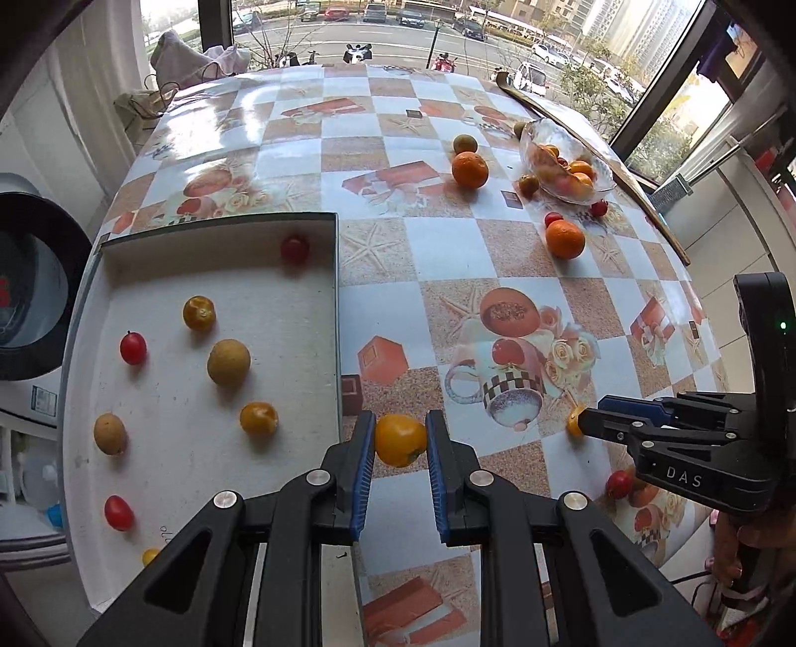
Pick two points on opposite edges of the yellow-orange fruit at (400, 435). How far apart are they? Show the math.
Physical size ≈ 2.1 cm
Opposite edges: (400, 414), (400, 468)
Size in pixels = 468 - 414 = 54 px
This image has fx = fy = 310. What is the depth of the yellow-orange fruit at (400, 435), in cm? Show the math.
Depth = focal length · physical size / size in pixels = 310 · 2.1 / 54 = 12.1 cm
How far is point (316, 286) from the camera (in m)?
0.20
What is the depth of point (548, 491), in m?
0.18
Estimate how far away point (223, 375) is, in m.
0.15
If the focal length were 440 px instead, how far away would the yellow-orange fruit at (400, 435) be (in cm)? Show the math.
Depth = focal length · physical size / size in pixels = 440 · 2.1 / 54 = 17.1 cm
